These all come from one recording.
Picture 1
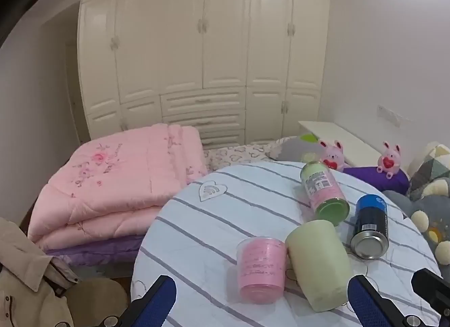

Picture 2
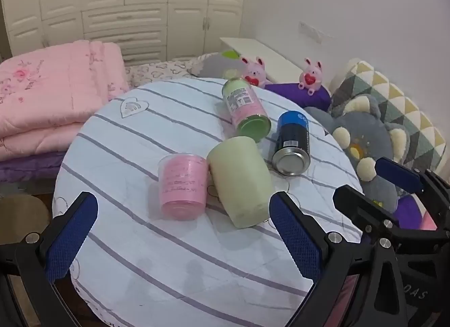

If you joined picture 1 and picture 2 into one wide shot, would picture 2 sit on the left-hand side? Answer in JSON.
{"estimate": "no"}
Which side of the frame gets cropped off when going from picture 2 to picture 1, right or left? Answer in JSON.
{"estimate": "right"}
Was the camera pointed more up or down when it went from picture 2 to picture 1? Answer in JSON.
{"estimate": "up"}
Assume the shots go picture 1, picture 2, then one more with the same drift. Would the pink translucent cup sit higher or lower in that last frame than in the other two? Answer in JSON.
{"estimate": "higher"}
